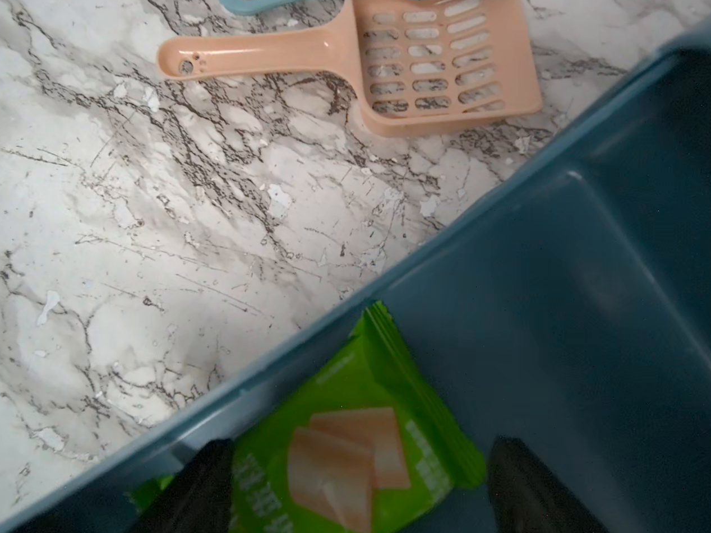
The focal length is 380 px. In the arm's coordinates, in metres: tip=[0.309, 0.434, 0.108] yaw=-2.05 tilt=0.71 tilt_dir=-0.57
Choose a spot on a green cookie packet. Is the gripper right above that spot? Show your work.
Green cookie packet: pixel (337, 476)
Spot straight below the gripper: (354, 462)
Error right in the image ≈ -0.004 m
Error up in the image ≈ -0.003 m
Image right, in the arm's axes = (cos(yaw), sin(yaw)) = (cos(-2.05), sin(-2.05)) = (-0.461, -0.887)
Image up, in the arm's axes = (-sin(yaw), cos(yaw)) = (0.887, -0.461)
Move = error right * image right + error up * image up = -0.004 * (-0.461, -0.887) + (-0.003) * (0.887, -0.461) = (-0.001, 0.005) m
New position = tip + move = (0.309, 0.434) + (-0.001, 0.005) = (0.308, 0.439) m
Length of the move = sqrt((-0.001)^2 + 0.005^2) = 0.005 m
Lined up (within 0.02 m)? 0.005 < 0.02, so yes
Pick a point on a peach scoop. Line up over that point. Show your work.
Peach scoop: pixel (424, 62)
Spot straight below the gripper: (354, 462)
Error right in the image ≈ 0.046 m
Error up in the image ≈ 0.182 m
Image right, in the arm's axes = (cos(yaw), sin(yaw)) = (cos(-2.05), sin(-2.05)) = (-0.461, -0.887)
Image up, in the arm's axes = (-sin(yaw), cos(yaw)) = (0.887, -0.461)
Move = error right * image right + error up * image up = 0.046 * (-0.461, -0.887) + 0.182 * (0.887, -0.461) = (0.140, -0.125) m
New position = tip + move = (0.309, 0.434) + (0.140, -0.125) = (0.449, 0.309) m
Length of the move = sqrt(0.140^2 + (-0.125)^2) = 0.188 m
Lined up before the move (within 0.02 m)? 0.188 >= 0.02, so no
